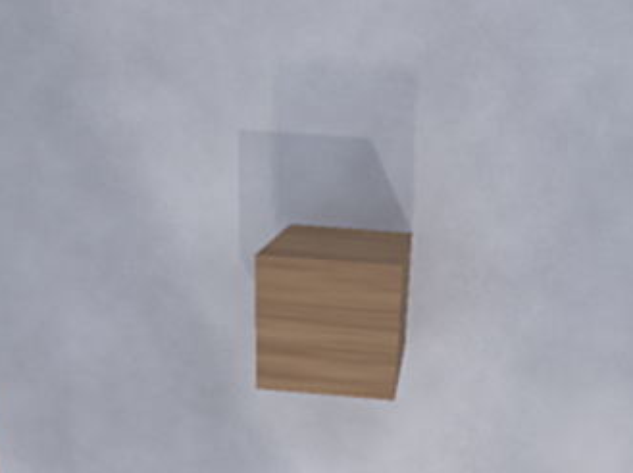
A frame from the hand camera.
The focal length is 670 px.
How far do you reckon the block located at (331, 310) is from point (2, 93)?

15.6 cm

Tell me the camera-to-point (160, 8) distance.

26.0 cm

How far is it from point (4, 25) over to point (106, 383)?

14.5 cm

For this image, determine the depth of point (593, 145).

23.8 cm

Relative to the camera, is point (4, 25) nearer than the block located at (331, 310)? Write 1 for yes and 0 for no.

0

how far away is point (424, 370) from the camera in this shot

27.1 cm

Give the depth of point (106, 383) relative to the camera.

30.1 cm

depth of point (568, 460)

26.7 cm

